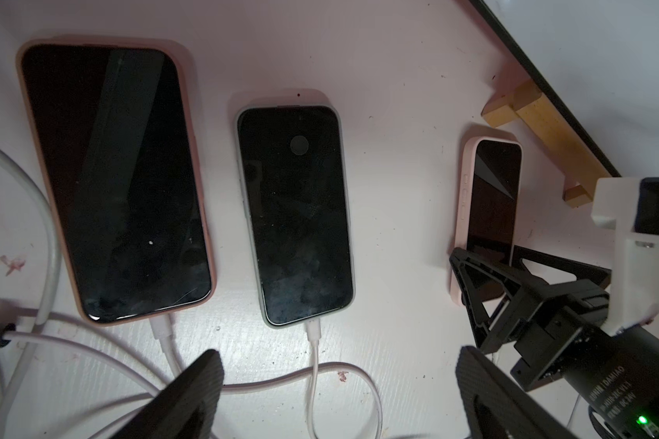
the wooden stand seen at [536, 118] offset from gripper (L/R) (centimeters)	16 to the right
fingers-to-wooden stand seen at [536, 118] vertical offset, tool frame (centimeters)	6 up
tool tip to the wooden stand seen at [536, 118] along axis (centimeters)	15
